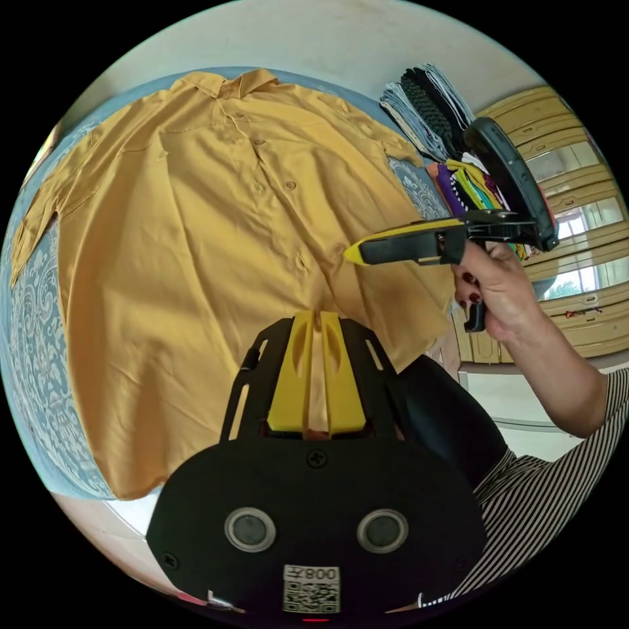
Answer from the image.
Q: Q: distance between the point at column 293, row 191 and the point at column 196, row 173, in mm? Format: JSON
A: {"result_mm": 141}
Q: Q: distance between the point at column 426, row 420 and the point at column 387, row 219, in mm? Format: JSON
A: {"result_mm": 358}
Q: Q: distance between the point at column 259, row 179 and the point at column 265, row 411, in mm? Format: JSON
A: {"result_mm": 272}
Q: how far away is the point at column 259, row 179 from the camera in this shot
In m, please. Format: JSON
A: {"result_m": 0.203}
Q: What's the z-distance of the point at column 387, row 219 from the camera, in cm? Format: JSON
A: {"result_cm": 29.0}
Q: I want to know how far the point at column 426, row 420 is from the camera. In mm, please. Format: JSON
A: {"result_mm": 248}
